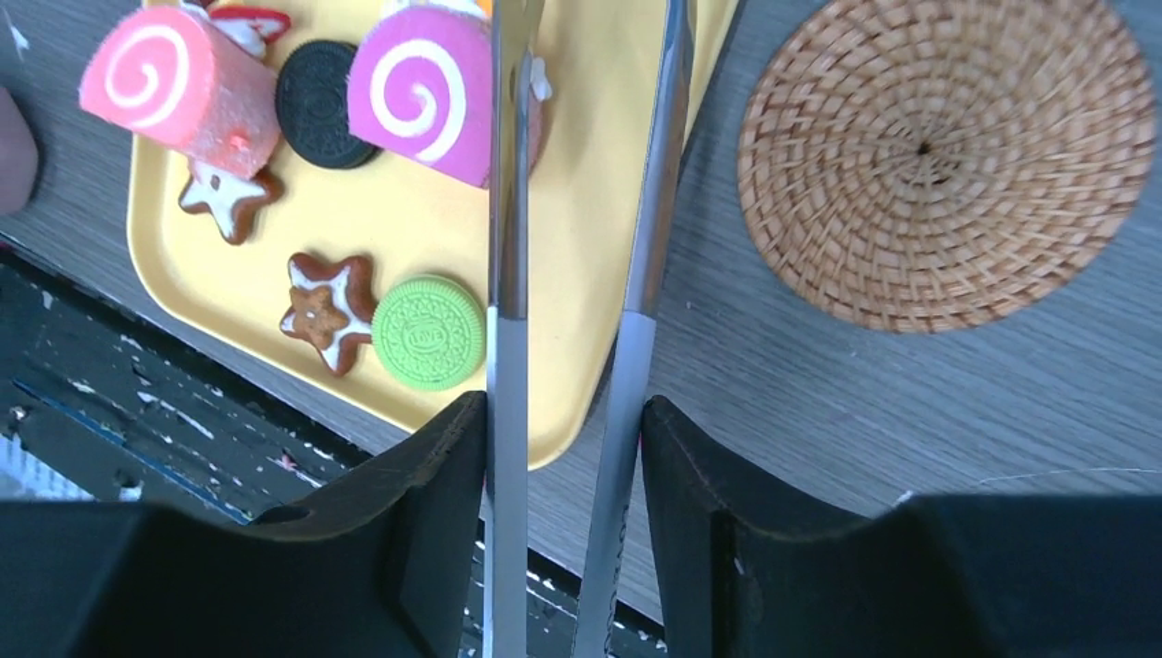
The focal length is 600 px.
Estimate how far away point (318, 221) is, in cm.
24.2
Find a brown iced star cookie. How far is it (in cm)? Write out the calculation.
Location: (332, 300)
Edge pixels: (323, 359), (334, 264)
Apparent size = √((334 - 323)² + (359 - 264)²) = 96 px
True size ≈ 3.9 cm
Depth = focal length · true size / apparent size = 600 · 3.9 / 96 = 24.4 cm
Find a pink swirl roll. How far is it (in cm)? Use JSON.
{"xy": [176, 85], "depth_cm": 20.0}
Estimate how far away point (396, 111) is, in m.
0.184
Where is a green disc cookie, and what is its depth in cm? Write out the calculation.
Location: (429, 315)
Edge pixels: (428, 276), (428, 390)
Apparent size = 390 - 276 = 114 px
True size ≈ 4.4 cm
Depth = focal length · true size / apparent size = 600 · 4.4 / 114 = 23.2 cm
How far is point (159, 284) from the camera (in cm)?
26.5
